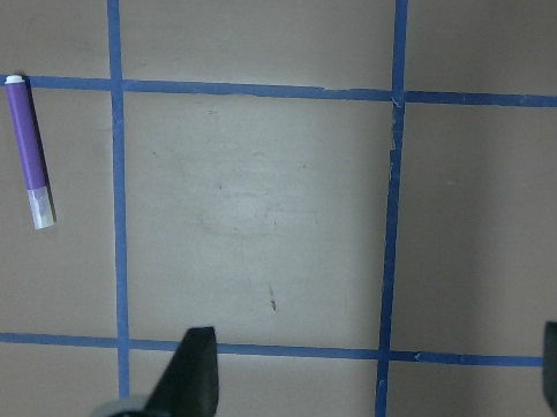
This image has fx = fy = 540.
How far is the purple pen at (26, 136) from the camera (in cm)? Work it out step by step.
Actual size ≈ 13.5 cm
Endpoints: (13, 75), (45, 226)
Apparent size = √((45 − 13)² + (226 − 75)²) = 154 px
Distance = focal length × actual size / apparent size = 540 × 13.5 / 154 = 47.3 cm
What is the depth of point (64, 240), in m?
0.49
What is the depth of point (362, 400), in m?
0.51
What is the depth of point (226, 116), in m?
0.46
